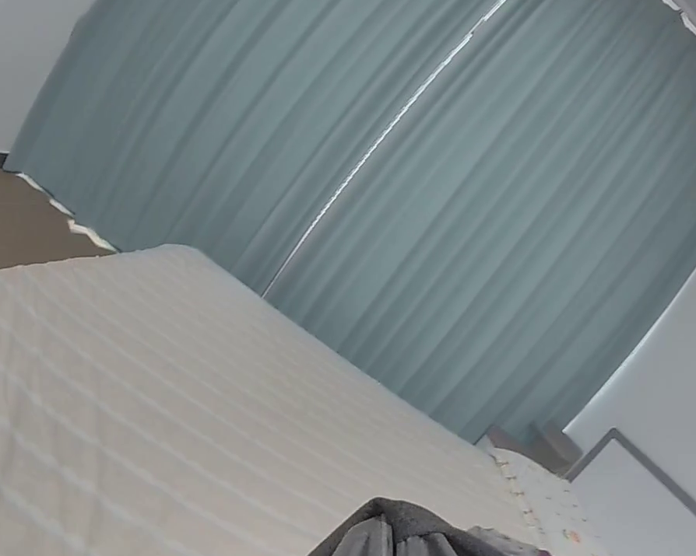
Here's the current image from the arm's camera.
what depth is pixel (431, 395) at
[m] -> 1.91
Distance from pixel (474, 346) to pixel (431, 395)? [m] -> 0.33
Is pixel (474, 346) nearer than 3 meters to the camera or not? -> Yes
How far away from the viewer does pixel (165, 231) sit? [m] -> 1.85
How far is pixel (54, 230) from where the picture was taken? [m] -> 1.70
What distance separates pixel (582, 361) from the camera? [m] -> 1.86
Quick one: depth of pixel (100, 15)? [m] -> 1.71
